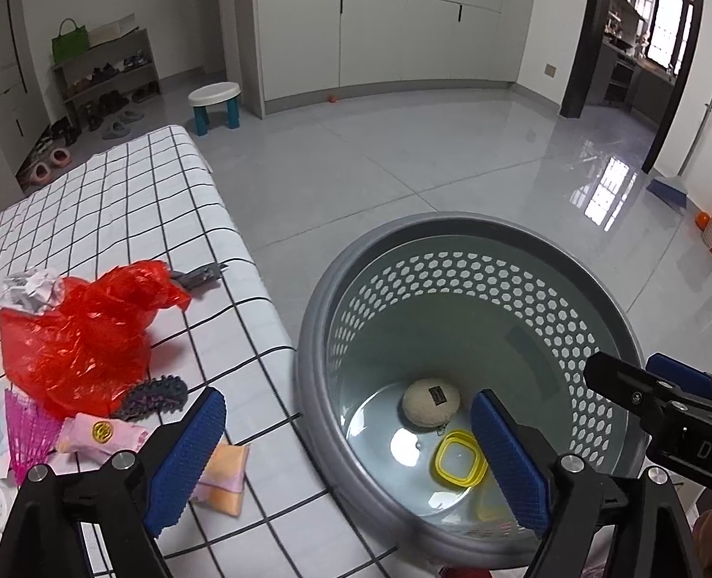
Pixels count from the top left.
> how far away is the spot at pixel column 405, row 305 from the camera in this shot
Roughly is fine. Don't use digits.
Thirty-three centimetres
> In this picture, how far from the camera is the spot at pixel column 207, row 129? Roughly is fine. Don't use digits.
One hundred forty-four centimetres
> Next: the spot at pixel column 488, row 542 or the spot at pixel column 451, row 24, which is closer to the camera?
The spot at pixel column 488, row 542
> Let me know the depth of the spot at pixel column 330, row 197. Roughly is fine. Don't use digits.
One hundred seven centimetres
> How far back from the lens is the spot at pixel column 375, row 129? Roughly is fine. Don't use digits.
One hundred forty-three centimetres
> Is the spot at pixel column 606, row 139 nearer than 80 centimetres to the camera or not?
No
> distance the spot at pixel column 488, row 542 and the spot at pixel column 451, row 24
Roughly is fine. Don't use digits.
Two hundred thirty-one centimetres
